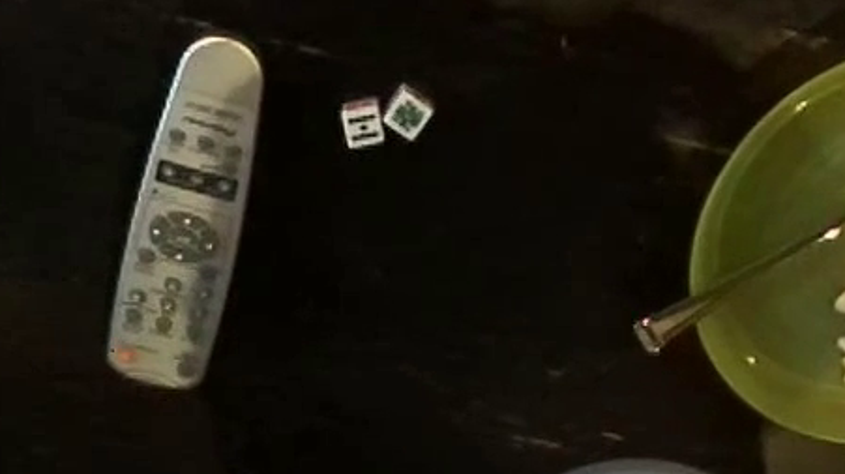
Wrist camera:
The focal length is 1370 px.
> Determine the physical width of the slim silver-grey plastic remote controller. Report lengths in inches.
1.9 inches
> Find a round green plate and give the pixel.
(x=800, y=167)
